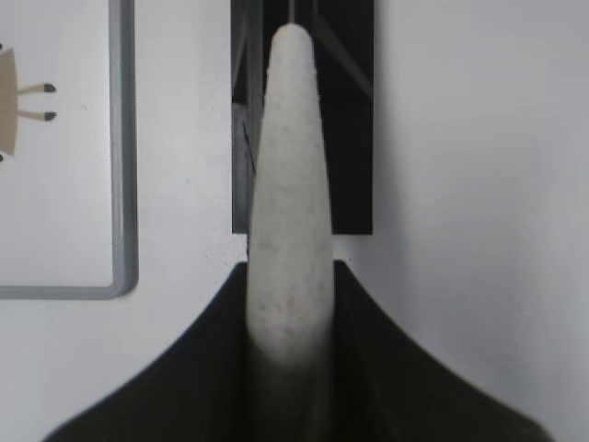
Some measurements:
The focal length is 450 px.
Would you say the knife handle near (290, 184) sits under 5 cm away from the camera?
no
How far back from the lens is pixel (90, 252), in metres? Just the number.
0.262
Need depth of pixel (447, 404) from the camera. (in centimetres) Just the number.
6.2
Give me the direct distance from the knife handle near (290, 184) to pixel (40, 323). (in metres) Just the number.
0.243
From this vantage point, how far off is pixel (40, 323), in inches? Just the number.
10.7
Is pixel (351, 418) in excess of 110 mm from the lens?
no
